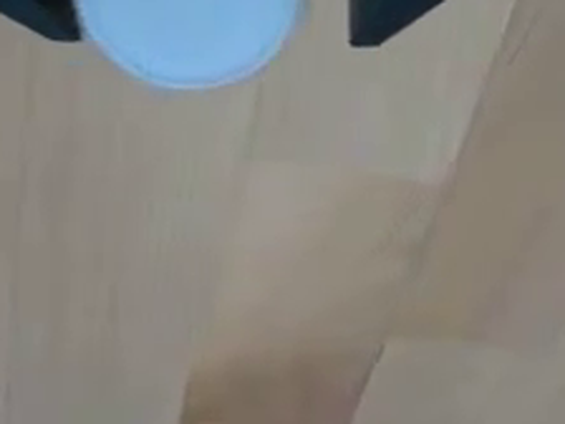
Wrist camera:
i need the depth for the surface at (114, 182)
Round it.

~18 centimetres.

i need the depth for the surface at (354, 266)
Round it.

~20 centimetres.

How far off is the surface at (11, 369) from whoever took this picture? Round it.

~22 centimetres.

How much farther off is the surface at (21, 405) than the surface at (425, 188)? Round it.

~4 centimetres.

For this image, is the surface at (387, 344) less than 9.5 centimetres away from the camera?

Nope.

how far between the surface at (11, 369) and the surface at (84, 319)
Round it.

~3 centimetres.

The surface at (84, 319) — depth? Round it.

~21 centimetres.

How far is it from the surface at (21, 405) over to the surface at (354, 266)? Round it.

~10 centimetres.

